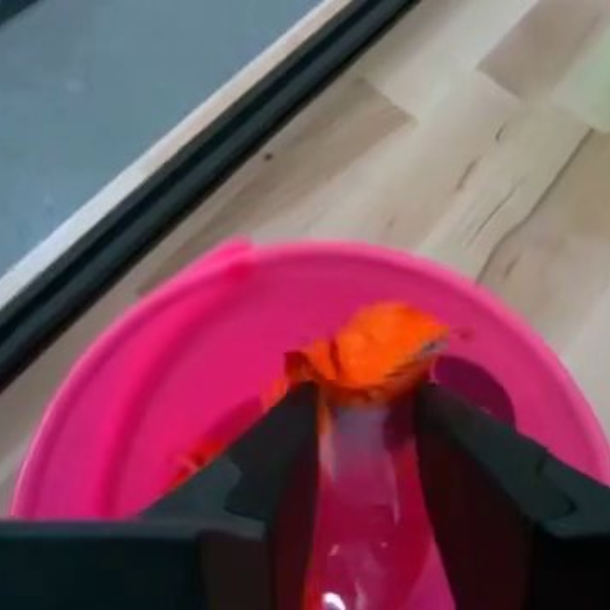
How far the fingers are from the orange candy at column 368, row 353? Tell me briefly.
I'd put it at 1.1 cm.
